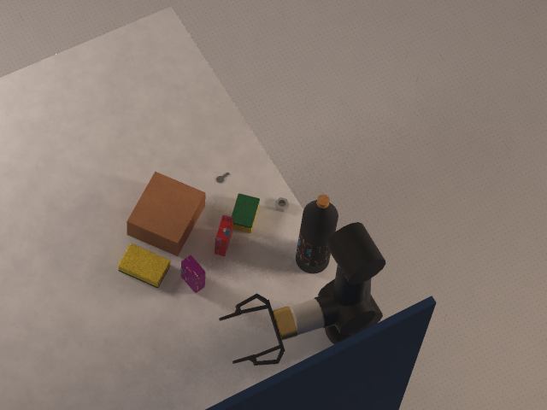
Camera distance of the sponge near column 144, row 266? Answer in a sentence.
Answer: Relative to the camera, the sponge near column 144, row 266 sits at a depth of 13.6 feet.
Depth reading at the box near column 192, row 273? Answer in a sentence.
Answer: The camera sees the box near column 192, row 273 at a depth of 13.4 feet.
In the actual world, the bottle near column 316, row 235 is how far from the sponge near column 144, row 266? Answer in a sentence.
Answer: Measured point to point, the bottle near column 316, row 235 and the sponge near column 144, row 266 are 1.5 feet apart.
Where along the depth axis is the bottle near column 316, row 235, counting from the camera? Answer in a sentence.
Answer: The depth of the bottle near column 316, row 235 is 13.2 feet.
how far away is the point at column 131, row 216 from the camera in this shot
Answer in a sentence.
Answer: Along the camera's viewing axis, the point at column 131, row 216 is 13.7 feet out.
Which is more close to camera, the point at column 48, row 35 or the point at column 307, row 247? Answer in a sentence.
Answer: Looking at the point at column 48, row 35 and the point at column 307, row 247, what sits nearer the lens is the point at column 307, row 247.
